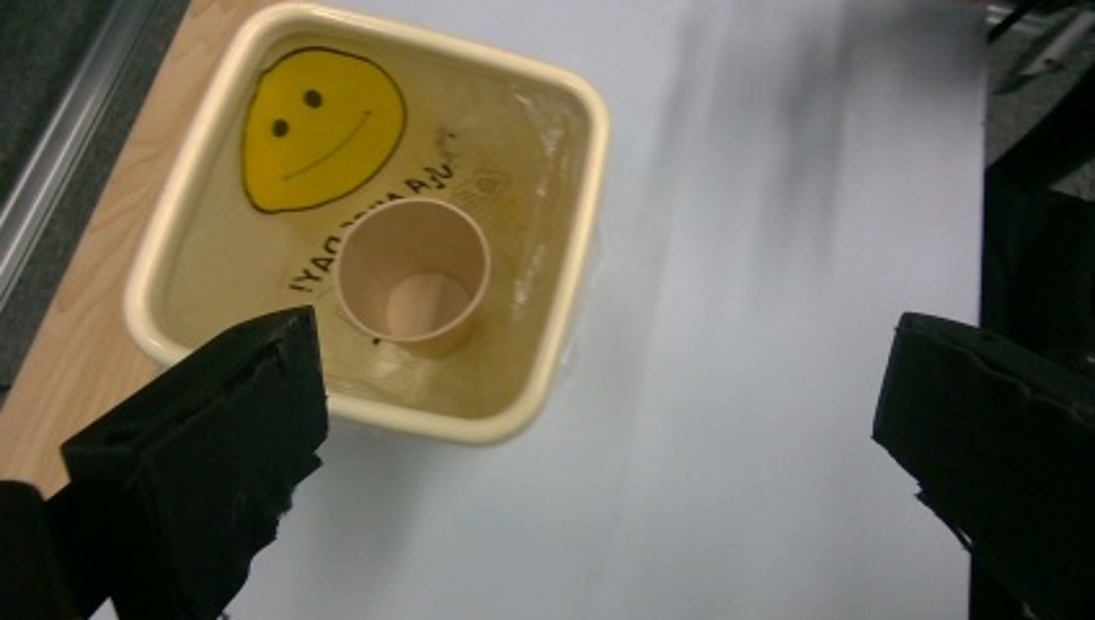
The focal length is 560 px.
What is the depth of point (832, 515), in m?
0.34
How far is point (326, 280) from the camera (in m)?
0.31
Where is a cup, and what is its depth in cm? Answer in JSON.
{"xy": [411, 264], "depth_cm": 33.0}
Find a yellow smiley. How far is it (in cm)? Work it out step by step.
Pixel: (324, 122)
Edges: (246, 130), (401, 130)
Apparent size = 401 - 246 = 155 px
Actual size ≈ 6.8 cm
Distance from the camera = focal length · actual size / apparent size = 560 · 6.8 / 155 = 24.6 cm
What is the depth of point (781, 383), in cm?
35.6
